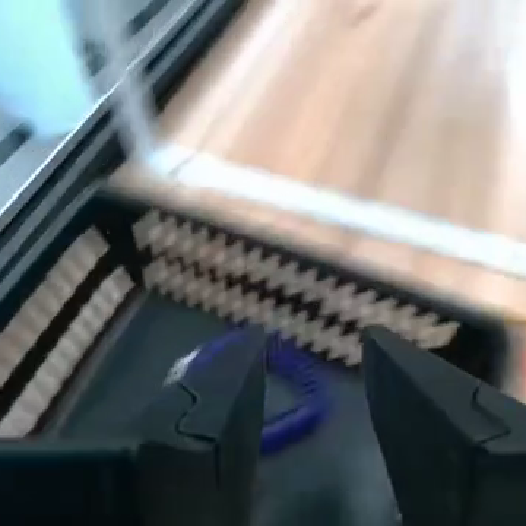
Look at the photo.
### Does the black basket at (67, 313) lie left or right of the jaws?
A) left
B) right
A) left

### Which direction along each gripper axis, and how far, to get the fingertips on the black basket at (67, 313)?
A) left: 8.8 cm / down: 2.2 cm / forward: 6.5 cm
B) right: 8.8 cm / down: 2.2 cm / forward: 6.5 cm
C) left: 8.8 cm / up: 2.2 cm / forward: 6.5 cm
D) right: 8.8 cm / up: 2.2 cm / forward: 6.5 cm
A) left: 8.8 cm / down: 2.2 cm / forward: 6.5 cm

